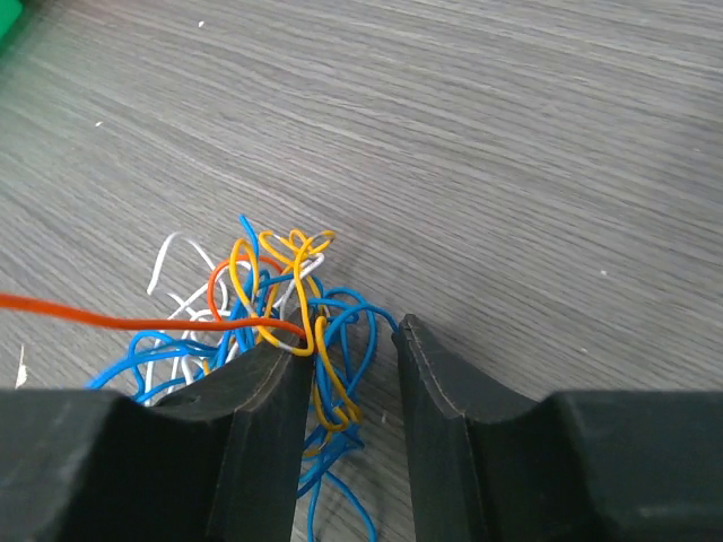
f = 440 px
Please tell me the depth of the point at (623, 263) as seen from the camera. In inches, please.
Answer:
5.5 inches
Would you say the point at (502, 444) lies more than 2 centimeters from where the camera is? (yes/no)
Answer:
yes
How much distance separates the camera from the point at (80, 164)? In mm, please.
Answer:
221 millimeters
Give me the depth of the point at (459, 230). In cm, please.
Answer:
15.7 centimeters
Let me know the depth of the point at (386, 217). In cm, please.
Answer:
16.6 centimeters
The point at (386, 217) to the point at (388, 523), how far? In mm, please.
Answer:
104 millimeters
